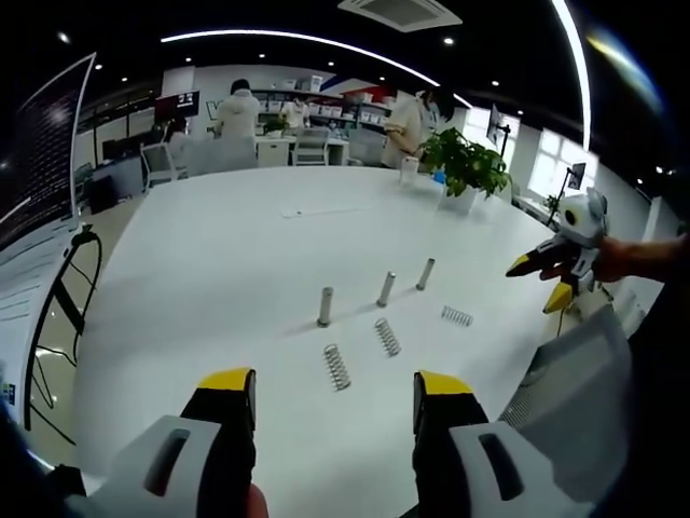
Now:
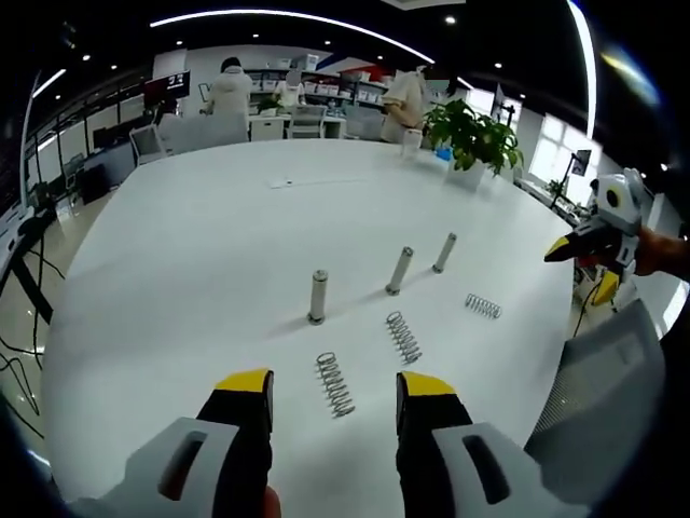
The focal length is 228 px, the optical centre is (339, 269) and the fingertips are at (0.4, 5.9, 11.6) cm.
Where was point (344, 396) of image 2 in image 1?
[343, 375]
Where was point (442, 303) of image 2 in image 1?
[421, 315]
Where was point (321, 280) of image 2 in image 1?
[328, 294]
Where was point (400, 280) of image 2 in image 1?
[387, 296]
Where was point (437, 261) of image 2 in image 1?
[419, 281]
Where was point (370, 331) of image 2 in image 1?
[363, 333]
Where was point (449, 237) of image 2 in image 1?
[428, 261]
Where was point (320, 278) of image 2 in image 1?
[328, 293]
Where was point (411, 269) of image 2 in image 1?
[395, 287]
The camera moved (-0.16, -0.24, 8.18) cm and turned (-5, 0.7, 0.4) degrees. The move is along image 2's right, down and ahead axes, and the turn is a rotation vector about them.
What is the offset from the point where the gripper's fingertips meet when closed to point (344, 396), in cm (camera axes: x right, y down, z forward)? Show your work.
In image 1: (343, 375)
Lens distortion: too large to triangulate
Depth by eye ≈ 15.9 cm
Right of the camera ≈ 0.4 cm
Down from the camera ≈ 10.0 cm
From the fingertips = (right, down, depth) − fingertips = (0.4, 10.0, 15.9) − (0.4, 5.9, 11.6) = (0.0, 4.1, 4.3) cm
Between the fingers? no
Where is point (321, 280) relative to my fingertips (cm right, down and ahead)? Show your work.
In image 1: (328, 294)
Lens distortion: small
With the camera's turn undone = (328, 294) rotated by (5, -0.7, -0.4) degrees = (325, 274)
Shift in y = 274 − 280 = -6 px, too small to triangulate
Depth by eye ≈ 17.4 cm
Right of the camera = (x − centre x) × depth ÷ focal length = (321 − 339) × 17.4 ÷ 228 = -1.4 cm
Down from the camera = (y − centre y) × depth ÷ focal length = (280 − 269) × 17.4 ÷ 228 = 0.8 cm
From the fingertips = (right, down, depth) − fingertips = (-1.4, 0.8, 17.4) − (0.4, 5.9, 11.6) = (-1.8, -5.1, 5.8) cm
Between the fingers? no
